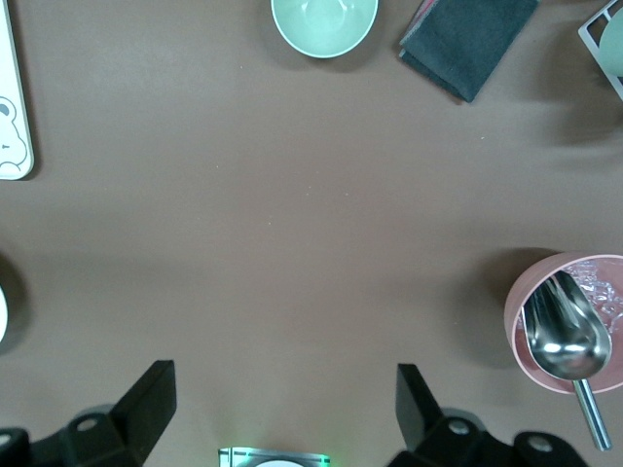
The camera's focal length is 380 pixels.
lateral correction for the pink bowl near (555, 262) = right
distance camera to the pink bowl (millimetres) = 464
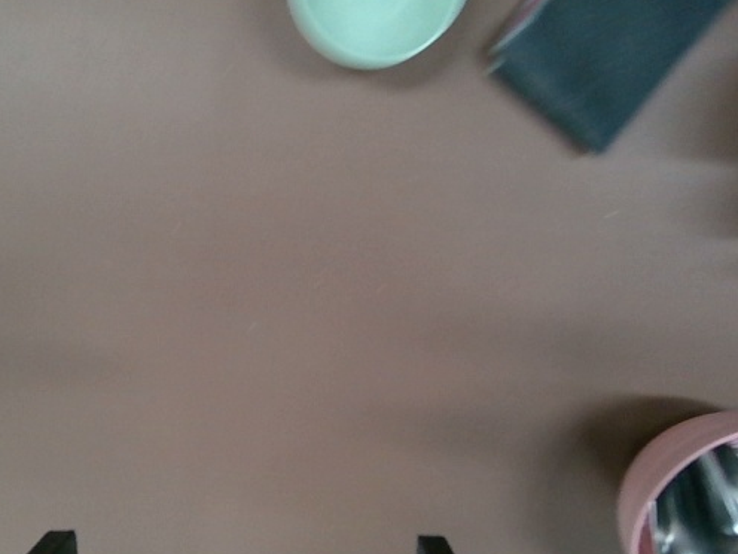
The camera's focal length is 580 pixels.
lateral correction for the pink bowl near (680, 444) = right
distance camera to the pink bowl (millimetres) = 444
